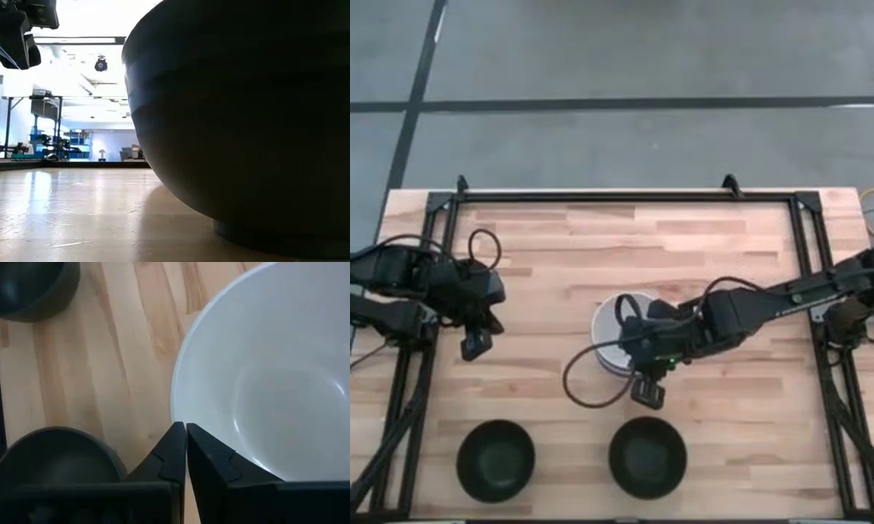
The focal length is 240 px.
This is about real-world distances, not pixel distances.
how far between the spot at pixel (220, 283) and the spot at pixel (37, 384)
0.28m.
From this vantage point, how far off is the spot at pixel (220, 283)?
0.31m.
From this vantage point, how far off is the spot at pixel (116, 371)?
0.31m.
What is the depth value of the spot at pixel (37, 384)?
0.33m.
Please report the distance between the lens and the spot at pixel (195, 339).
0.13m.
